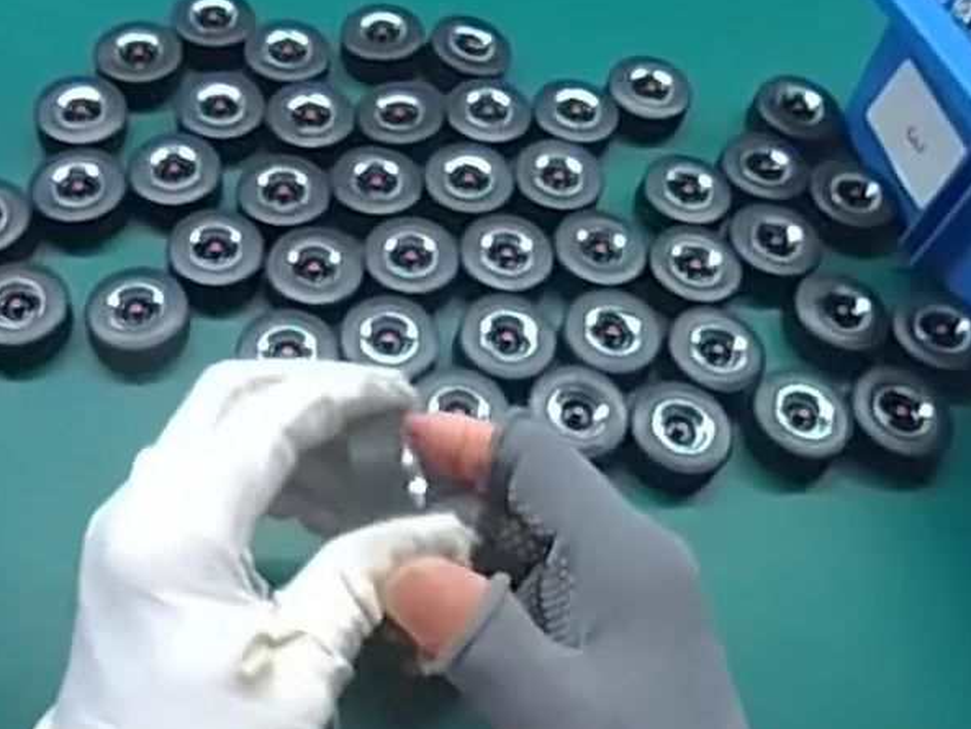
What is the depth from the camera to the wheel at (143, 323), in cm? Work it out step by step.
Opposite edges: (137, 268), (137, 378)
Physical size across the line of sight ~ 4.2 cm
Size in pixels = 378 - 268 = 110 px
Focal length ~ 1130 px
Distance from the camera = focal length * physical size / size in pixels = 1130 * 4.2 / 110 = 43.1 cm
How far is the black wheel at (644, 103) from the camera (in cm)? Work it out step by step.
Opposite edges: (649, 55), (649, 142)
Physical size across the line of sight ~ 3.9 cm
Size in pixels = 142 - 55 = 87 px
Distance from the camera = focal length * physical size / size in pixels = 1130 * 3.9 / 87 = 50.7 cm
